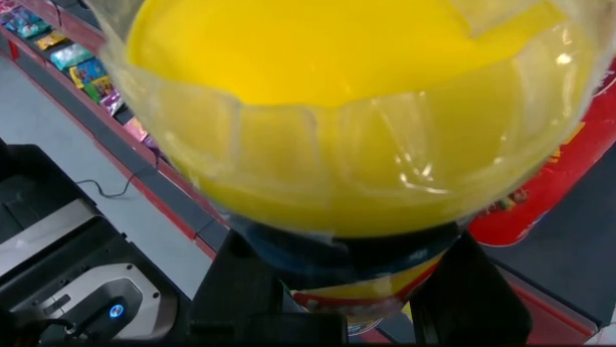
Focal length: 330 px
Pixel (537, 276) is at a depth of 0.8 ft.
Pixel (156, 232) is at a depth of 4.3 ft.
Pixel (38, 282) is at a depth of 1.3 ft.
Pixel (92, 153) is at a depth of 4.9 ft.
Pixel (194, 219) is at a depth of 4.1 ft.
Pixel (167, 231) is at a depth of 4.2 ft.
